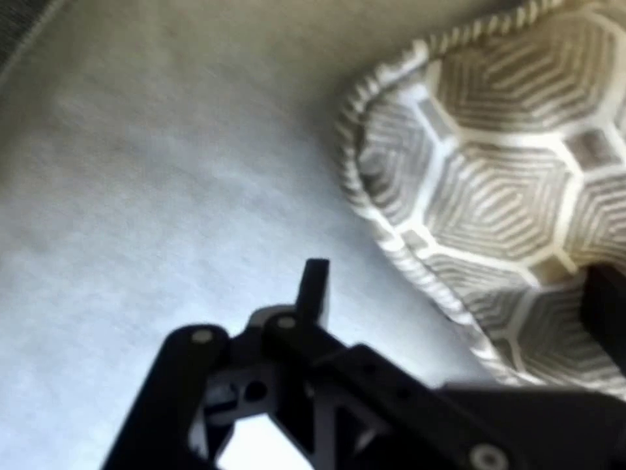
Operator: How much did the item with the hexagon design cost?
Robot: I can't tell what it cost from a photo.
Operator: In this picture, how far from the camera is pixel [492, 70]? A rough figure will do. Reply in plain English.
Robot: 6 inches.
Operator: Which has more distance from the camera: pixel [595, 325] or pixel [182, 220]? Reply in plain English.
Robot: It would be pixel [182, 220].
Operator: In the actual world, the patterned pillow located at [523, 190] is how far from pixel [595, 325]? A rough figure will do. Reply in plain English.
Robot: Around 2 inches, point to point.
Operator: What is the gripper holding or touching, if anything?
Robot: Maybe touching the patterned pillow, but it's unclear
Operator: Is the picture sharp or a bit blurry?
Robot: The picture is a bit blurry and soft.
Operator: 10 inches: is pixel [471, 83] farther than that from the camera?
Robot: no
